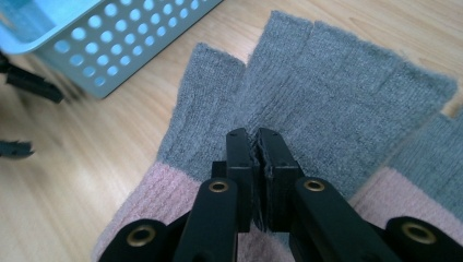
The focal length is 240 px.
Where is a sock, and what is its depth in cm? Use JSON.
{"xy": [332, 91], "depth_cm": 19.5}
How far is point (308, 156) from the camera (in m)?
0.180
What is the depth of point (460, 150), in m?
0.177
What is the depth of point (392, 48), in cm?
22.6
